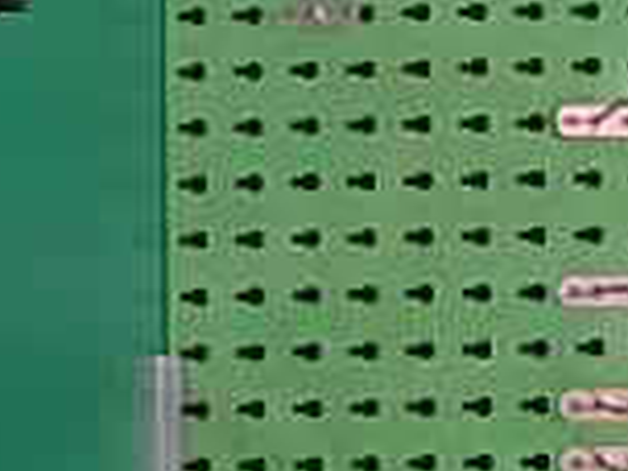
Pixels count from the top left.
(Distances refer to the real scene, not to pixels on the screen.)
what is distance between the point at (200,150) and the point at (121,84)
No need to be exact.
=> roughly 11 cm
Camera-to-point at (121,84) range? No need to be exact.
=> roughly 72 cm
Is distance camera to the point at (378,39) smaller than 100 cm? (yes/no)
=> yes
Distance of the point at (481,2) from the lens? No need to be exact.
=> roughly 78 cm
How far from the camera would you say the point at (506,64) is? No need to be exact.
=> roughly 77 cm
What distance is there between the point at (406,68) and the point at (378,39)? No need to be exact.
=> roughly 3 cm
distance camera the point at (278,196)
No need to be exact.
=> roughly 79 cm
